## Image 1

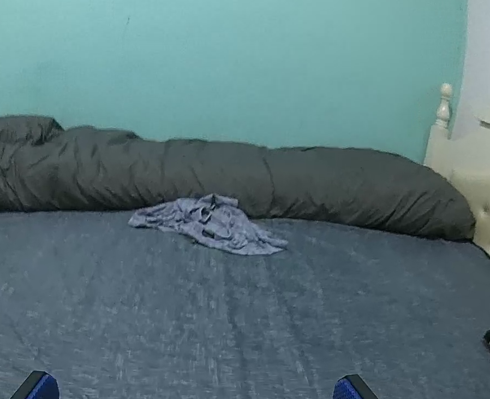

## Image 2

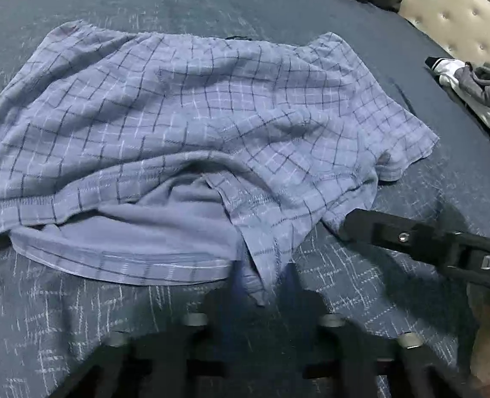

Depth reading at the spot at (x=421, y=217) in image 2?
189 millimetres
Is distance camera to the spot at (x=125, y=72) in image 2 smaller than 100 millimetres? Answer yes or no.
no
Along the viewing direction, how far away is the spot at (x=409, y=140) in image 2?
238 millimetres
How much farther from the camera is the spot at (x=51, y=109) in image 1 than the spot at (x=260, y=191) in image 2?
941 millimetres
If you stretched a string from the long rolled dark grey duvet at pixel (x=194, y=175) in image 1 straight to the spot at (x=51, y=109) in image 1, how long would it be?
654 millimetres
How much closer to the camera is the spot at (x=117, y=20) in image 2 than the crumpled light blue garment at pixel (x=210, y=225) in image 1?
620 millimetres
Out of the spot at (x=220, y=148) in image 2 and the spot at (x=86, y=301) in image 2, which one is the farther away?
the spot at (x=220, y=148) in image 2
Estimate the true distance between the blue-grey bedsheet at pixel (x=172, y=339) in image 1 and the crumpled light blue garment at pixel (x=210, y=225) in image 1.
388 millimetres
